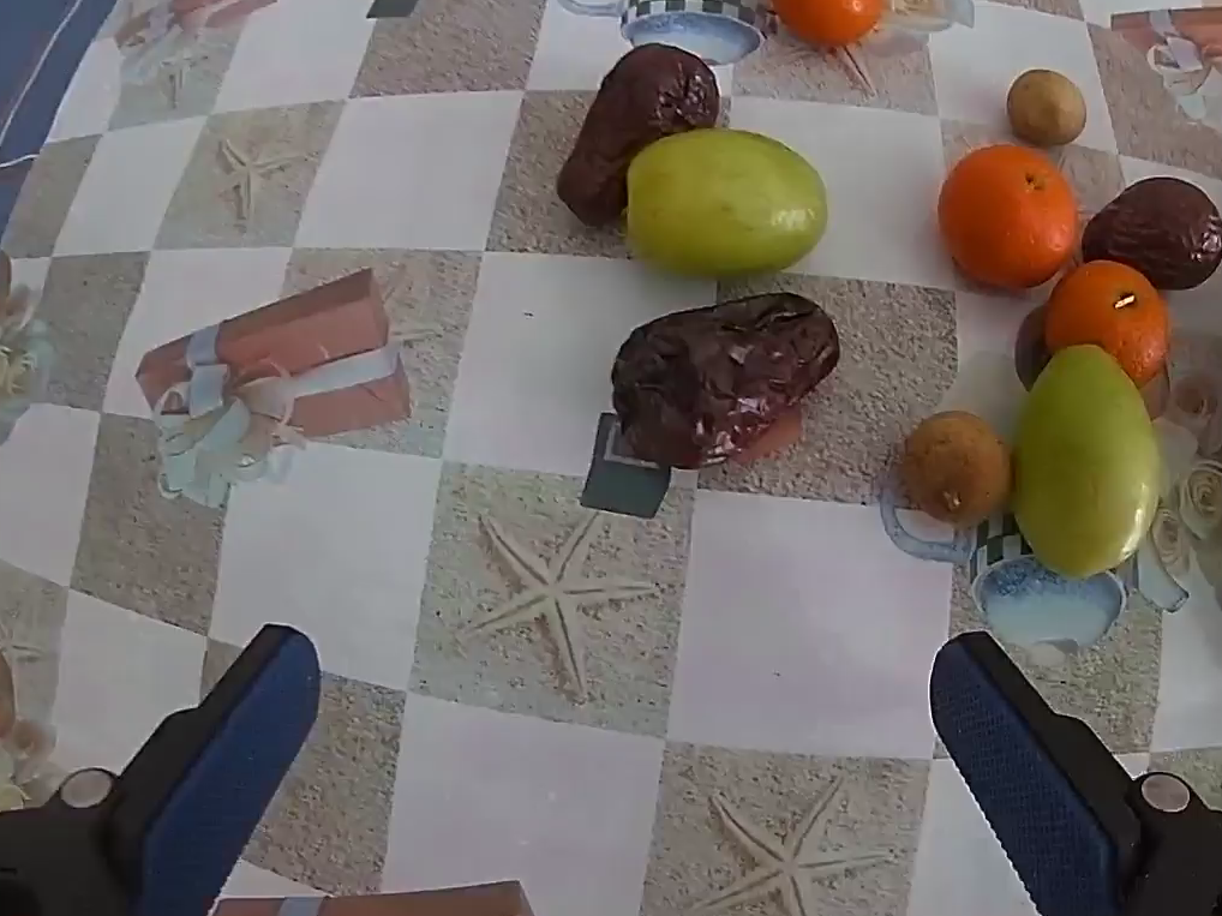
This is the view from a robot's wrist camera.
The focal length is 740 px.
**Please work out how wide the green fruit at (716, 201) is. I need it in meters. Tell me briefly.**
0.049 m, roughly.

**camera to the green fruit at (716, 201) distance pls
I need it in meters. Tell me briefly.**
Approximately 0.170 m.

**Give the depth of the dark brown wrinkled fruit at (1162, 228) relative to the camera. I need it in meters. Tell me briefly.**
Looks like 0.162 m.

